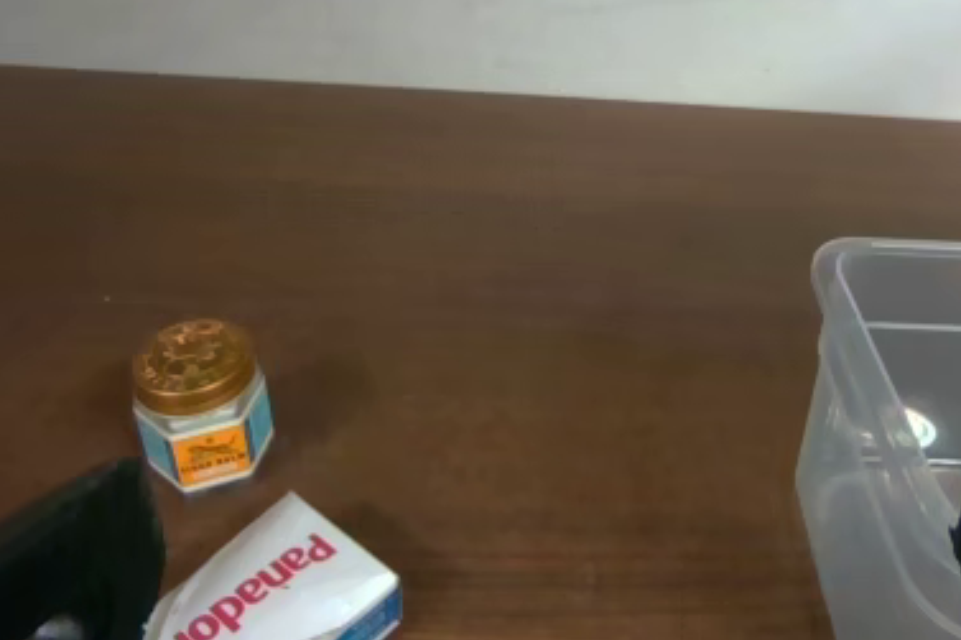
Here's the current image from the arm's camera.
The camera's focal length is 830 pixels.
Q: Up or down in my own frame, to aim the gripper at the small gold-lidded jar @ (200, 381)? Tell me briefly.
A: Go down.
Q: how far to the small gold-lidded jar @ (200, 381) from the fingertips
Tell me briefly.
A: My estimate: 8.5 in.
